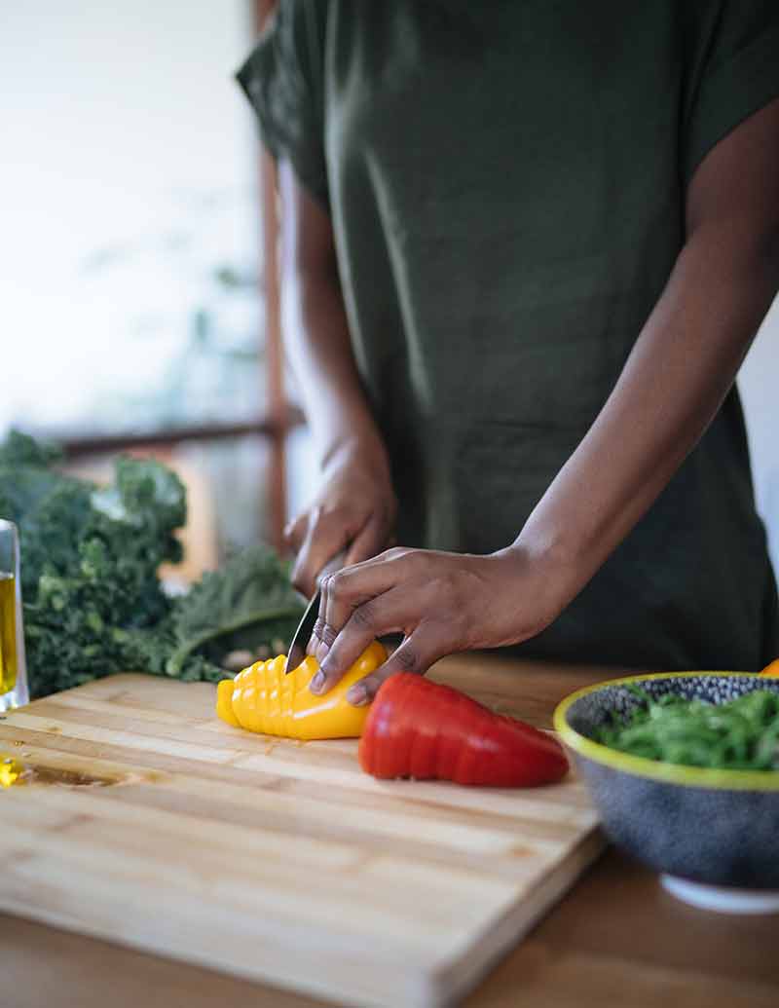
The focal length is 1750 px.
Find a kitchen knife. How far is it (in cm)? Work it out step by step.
Position in the image: (311, 616)
Edge pixels: (285, 674), (343, 550)
Apparent span = √((343 − 285)² + (674 − 550)²) = 137 px
Physical span ≈ 7.9 cm
Distance from the camera = focal length × physical span ÷ apparent span = 1750 × 7.9 ÷ 137 = 100.9 cm
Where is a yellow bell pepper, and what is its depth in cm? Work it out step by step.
Position in the image: (295, 699)
Edge pixels: (217, 706), (366, 706)
Apparent span = 366 − 217 = 149 px
Physical span ≈ 8.3 cm
Distance from the camera = focal length × physical span ÷ apparent span = 1750 × 8.3 ÷ 149 = 97.5 cm
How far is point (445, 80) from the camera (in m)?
1.172
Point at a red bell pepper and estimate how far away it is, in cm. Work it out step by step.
Position in the image: (452, 739)
Edge pixels: (367, 719), (567, 765)
Apparent span = √((567 − 367)² + (765 − 719)²) = 205 px
Physical span ≈ 10.6 cm
Distance from the camera = focal length × physical span ÷ apparent span = 1750 × 10.6 ÷ 205 = 90.5 cm
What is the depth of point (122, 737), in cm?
98.4
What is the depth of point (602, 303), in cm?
115.7
